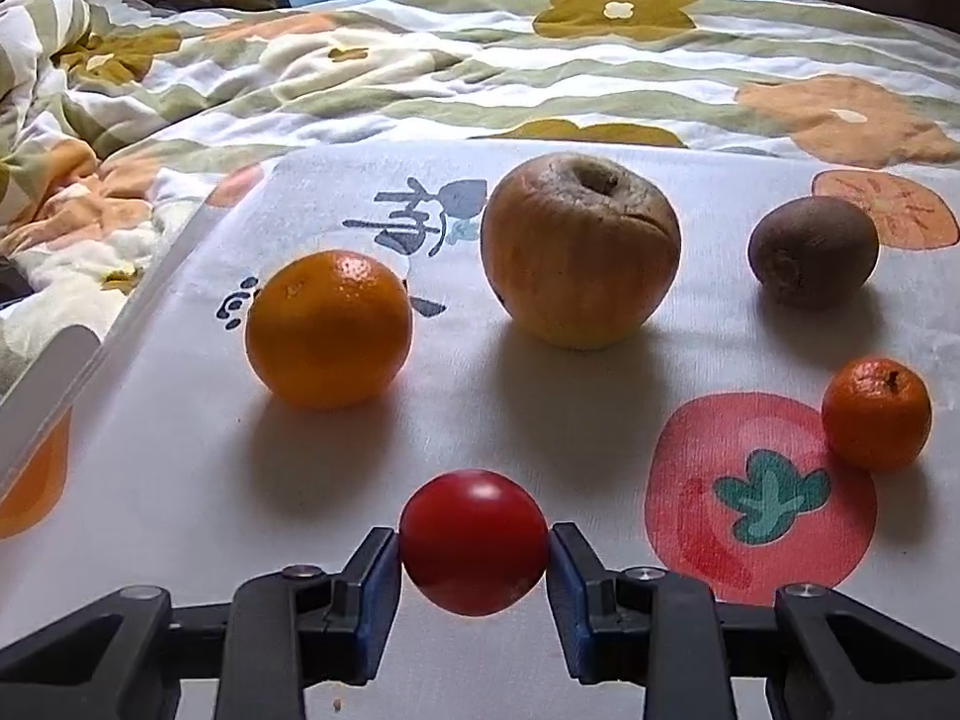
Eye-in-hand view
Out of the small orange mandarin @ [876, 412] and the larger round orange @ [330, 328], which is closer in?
small orange mandarin
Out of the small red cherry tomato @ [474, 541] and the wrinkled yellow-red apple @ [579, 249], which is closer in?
small red cherry tomato
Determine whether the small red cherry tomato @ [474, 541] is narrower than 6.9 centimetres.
Yes.
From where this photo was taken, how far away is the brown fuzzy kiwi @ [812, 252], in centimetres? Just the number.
26.7
